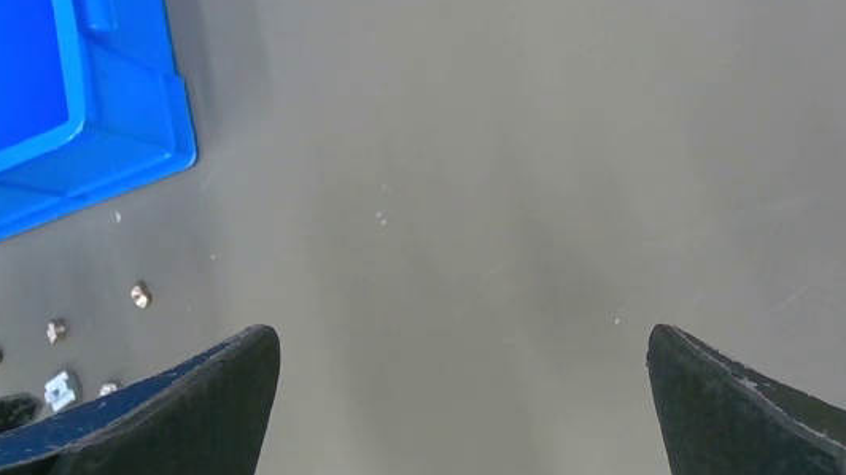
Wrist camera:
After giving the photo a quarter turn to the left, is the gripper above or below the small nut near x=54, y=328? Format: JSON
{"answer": "above"}
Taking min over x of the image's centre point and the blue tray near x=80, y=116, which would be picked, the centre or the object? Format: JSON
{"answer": "the object"}
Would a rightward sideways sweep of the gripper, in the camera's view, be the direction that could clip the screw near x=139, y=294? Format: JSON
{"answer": "no"}
